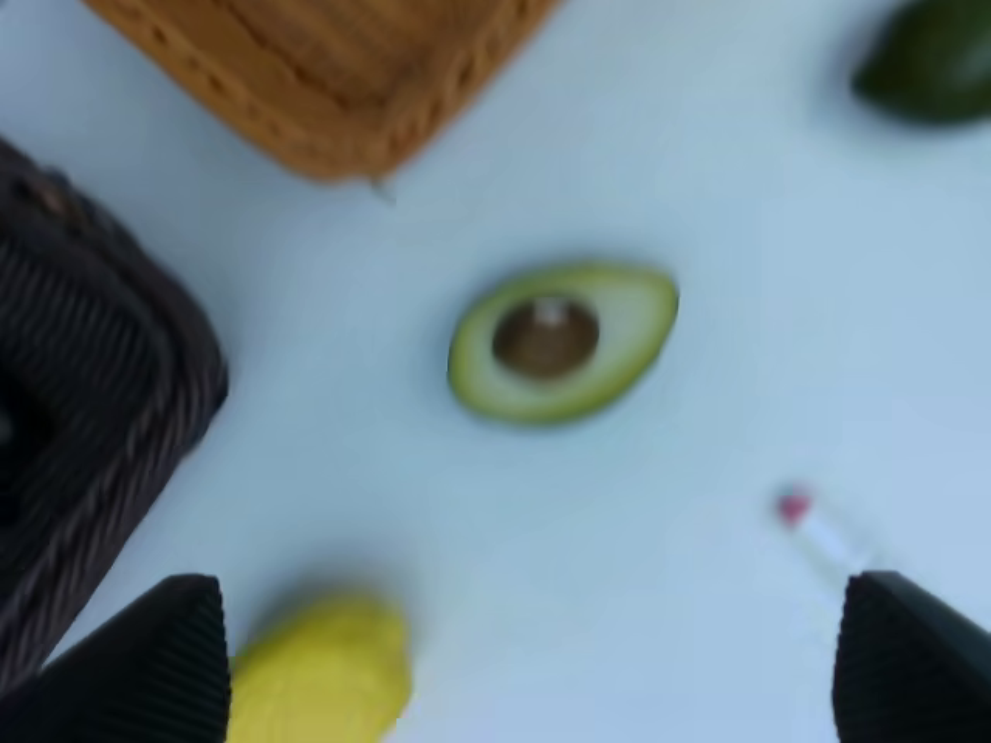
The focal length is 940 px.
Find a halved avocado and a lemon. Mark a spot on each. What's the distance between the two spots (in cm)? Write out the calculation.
Halved avocado: pixel (561, 342), depth: about 33.8 cm
Lemon: pixel (318, 674), depth: about 33.4 cm
Difference across the image: about 14.6 cm
Depth difference = 33.8 - 33.4 = 0.4 cm
Straight-line distance = sqrt(difference across the image^2 + depth difference^2) = sqrt(14.6^2 + 0.4^2) = 14.6 cm
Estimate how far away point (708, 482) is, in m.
0.38
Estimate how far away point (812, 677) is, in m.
0.38
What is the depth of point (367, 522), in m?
0.39
